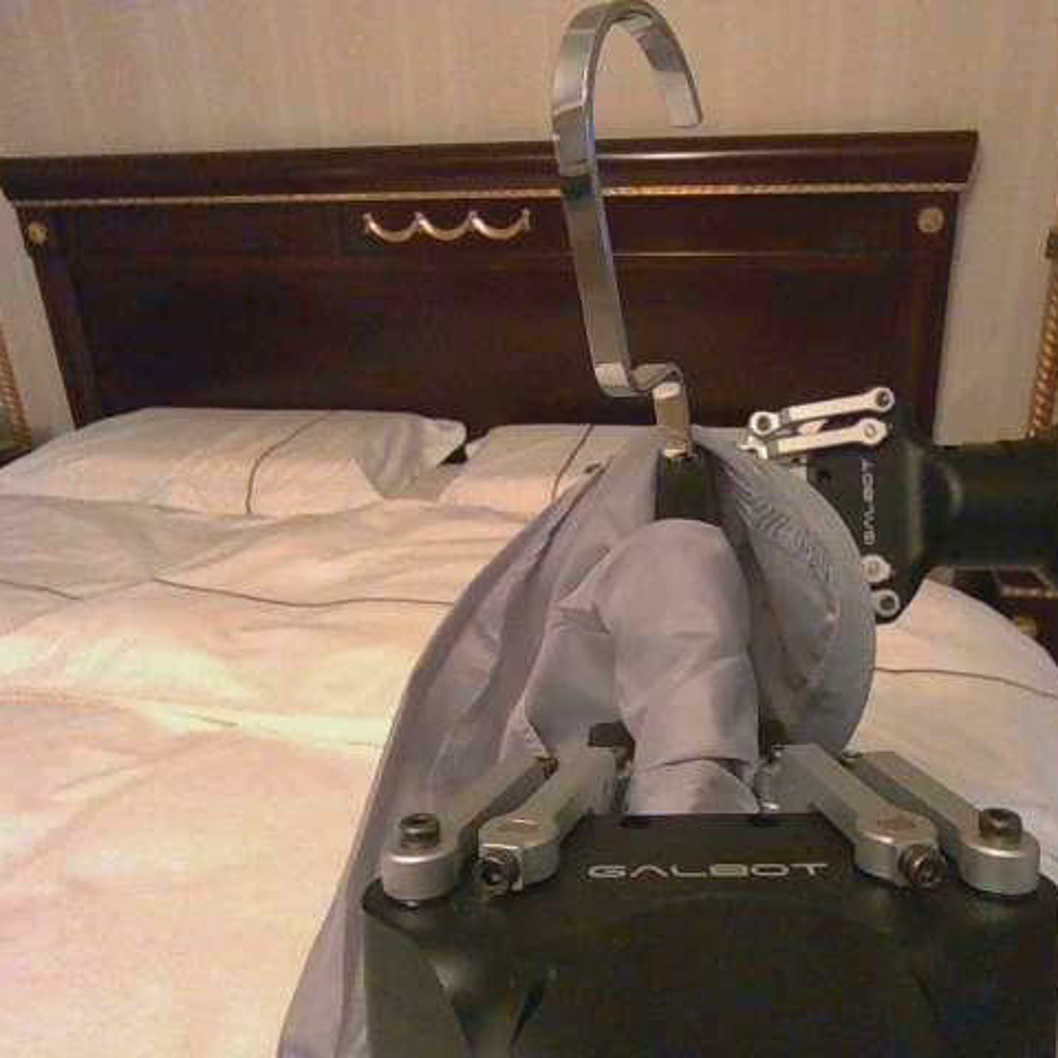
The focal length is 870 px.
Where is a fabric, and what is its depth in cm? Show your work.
Position in the image: (212, 461)
Opposite edges: (26, 457), (433, 465)
Size in the image = √((433 - 26)² + (465 - 457)²) = 407 px
True size ≈ 76.9 cm
Distance = focal length × true size / size in the image = 870 × 76.9 / 407 = 164.4 cm
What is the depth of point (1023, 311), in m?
1.640
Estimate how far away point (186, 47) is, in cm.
173.6
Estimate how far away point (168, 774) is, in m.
0.792
